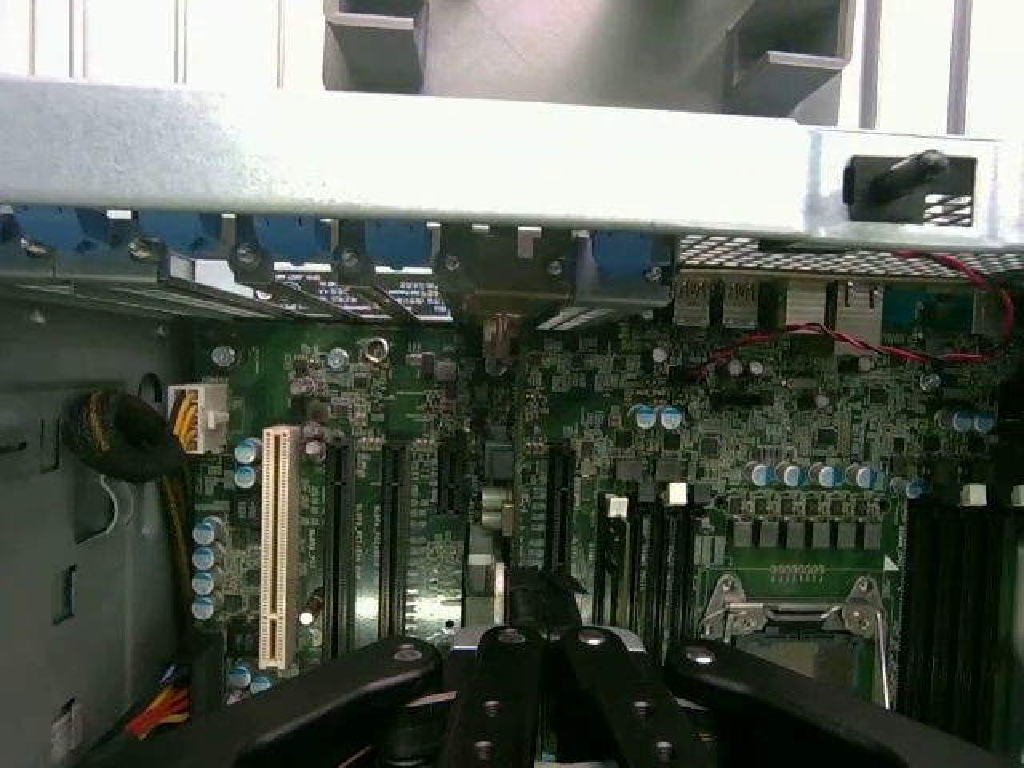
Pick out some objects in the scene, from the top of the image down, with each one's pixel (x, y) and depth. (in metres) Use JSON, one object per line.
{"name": "blue plastic clip", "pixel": [58, 228], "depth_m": 0.111}
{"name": "blue plastic clip", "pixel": [189, 234], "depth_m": 0.113}
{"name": "blue plastic clip", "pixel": [298, 240], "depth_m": 0.115}
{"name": "blue plastic clip", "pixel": [396, 245], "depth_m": 0.117}
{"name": "blue capacitor", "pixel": [645, 418], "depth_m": 0.235}
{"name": "blue capacitor", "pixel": [671, 418], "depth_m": 0.234}
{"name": "blue capacitor", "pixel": [984, 421], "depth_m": 0.243}
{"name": "black cable bundle", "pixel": [116, 434], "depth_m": 0.171}
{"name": "white PCI slot", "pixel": [282, 444], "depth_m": 0.220}
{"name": "blue capacitor", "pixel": [248, 450], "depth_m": 0.226}
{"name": "black RAM slot", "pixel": [562, 460], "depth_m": 0.235}
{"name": "blue capacitor", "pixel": [759, 474], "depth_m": 0.237}
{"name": "blue capacitor", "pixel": [860, 476], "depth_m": 0.239}
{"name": "blue capacitor", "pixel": [791, 476], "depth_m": 0.238}
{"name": "black RAM slot", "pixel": [452, 487], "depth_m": 0.230}
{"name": "black RAM slot", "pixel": [396, 490], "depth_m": 0.234}
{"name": "green computer motherboard", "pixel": [783, 503], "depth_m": 0.243}
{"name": "blue capacitor", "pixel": [208, 530], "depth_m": 0.225}
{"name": "black RAM slot", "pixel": [340, 584], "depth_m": 0.234}
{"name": "blue capacitor", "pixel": [240, 676], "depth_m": 0.228}

